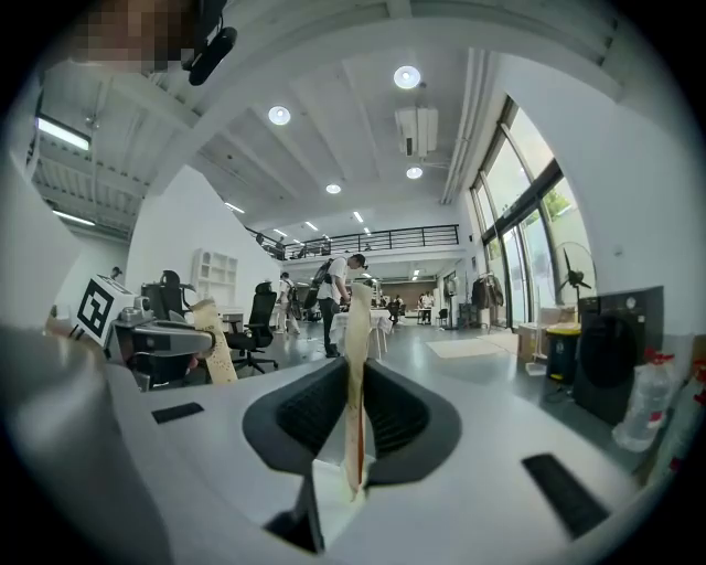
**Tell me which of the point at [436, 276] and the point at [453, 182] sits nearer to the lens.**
The point at [453, 182].

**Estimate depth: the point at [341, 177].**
Around 605cm.

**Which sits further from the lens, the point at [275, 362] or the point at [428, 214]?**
The point at [428, 214].

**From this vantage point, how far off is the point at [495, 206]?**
Around 323cm.

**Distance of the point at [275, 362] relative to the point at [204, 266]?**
Around 254cm.

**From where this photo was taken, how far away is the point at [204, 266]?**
Around 273cm.

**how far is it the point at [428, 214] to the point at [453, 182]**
Around 158cm.

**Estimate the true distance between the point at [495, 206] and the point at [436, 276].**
Around 388cm.

